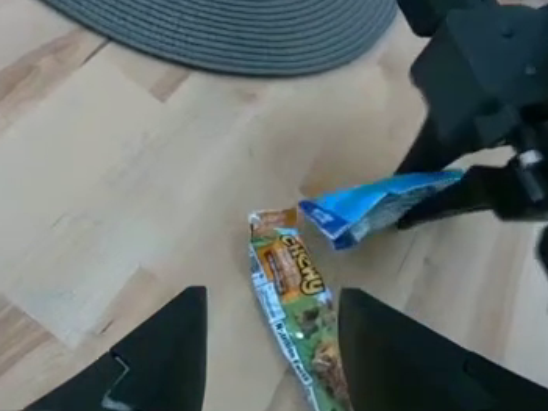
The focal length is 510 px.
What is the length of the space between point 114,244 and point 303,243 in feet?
0.314

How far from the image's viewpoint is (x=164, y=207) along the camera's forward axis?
0.819 ft

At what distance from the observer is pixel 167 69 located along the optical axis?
0.927 ft

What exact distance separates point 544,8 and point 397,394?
0.205m

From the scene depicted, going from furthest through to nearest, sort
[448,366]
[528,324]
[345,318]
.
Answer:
[528,324], [345,318], [448,366]

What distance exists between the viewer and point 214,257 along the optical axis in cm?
25.3

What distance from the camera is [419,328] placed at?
0.281 ft

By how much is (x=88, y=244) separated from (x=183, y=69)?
0.119m

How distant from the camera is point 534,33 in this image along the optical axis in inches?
8.36

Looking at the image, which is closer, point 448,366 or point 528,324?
point 448,366

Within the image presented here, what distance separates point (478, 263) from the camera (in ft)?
1.124

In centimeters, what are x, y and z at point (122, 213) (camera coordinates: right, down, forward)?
(-7.3, 0.4, 23.8)

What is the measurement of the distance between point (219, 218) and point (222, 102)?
73 mm

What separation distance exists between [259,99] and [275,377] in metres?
0.160

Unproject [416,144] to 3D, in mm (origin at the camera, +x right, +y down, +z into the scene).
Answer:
(79, -34, 293)

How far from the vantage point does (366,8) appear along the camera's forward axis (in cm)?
38.8

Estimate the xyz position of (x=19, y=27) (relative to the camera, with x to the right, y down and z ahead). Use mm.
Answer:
(-130, -91, 249)

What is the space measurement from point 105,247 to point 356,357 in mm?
163

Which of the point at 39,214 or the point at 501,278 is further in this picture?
the point at 501,278

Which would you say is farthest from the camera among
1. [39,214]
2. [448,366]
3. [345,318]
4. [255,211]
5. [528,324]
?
[528,324]

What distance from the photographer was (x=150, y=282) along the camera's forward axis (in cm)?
23.2

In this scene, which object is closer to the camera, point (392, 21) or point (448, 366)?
point (448, 366)

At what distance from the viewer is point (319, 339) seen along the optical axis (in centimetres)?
24.0
